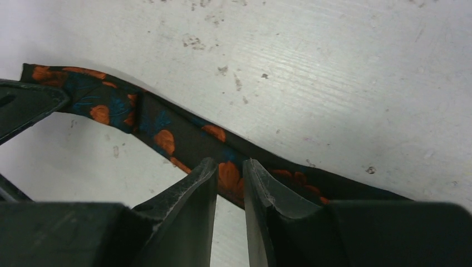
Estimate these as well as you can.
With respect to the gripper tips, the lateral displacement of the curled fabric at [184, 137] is 4 centimeters left.
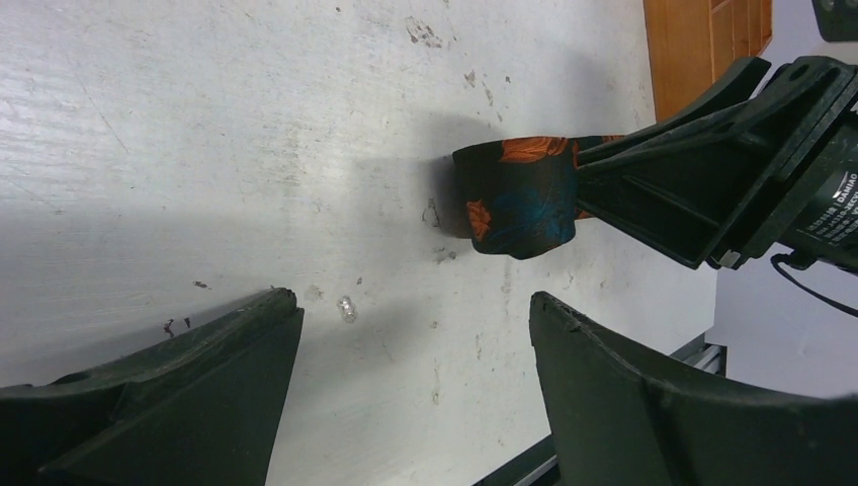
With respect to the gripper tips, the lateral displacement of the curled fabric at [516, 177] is 4 centimeters right.
